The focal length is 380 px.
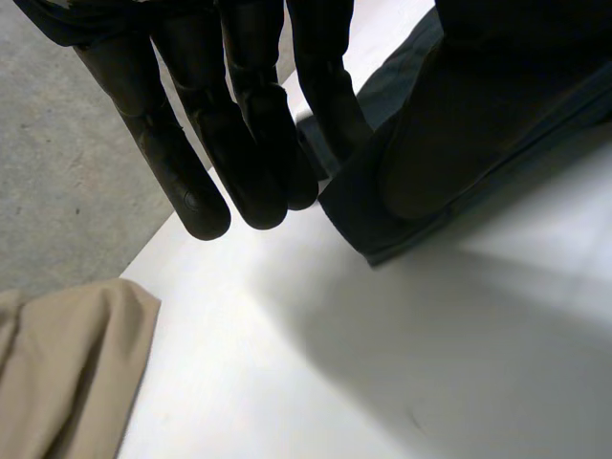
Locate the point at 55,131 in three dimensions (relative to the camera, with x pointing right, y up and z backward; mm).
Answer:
(-330, 133, -489)

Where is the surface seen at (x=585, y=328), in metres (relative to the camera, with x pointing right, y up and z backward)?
(0.083, -0.029, -0.111)

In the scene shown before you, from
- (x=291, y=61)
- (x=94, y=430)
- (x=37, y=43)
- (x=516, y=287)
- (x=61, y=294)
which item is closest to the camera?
(x=516, y=287)

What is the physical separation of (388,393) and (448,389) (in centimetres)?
2.3

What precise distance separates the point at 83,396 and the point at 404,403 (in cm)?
22.4

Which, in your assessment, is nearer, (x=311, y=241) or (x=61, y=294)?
(x=311, y=241)

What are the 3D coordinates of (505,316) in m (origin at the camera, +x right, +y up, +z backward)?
(0.068, -0.029, -0.129)

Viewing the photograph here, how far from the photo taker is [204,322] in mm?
267

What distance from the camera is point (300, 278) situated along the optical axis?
0.730 feet

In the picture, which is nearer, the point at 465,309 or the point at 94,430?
the point at 465,309

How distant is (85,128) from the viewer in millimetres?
505

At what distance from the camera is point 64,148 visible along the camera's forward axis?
19.56 inches

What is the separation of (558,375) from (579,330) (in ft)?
0.050

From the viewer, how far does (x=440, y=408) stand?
0.123 metres

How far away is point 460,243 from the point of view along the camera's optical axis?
0.161 meters

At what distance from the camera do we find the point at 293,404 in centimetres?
16.6

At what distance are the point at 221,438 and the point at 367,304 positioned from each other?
3.85 inches

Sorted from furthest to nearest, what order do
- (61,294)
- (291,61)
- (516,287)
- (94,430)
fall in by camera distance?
(291,61) → (61,294) → (94,430) → (516,287)

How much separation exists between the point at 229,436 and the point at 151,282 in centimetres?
27.1

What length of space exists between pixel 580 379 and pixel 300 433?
0.102 metres

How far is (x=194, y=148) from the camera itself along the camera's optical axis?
22.74 inches

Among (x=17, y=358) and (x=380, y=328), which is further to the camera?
(x=17, y=358)

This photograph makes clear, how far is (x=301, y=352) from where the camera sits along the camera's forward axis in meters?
0.182
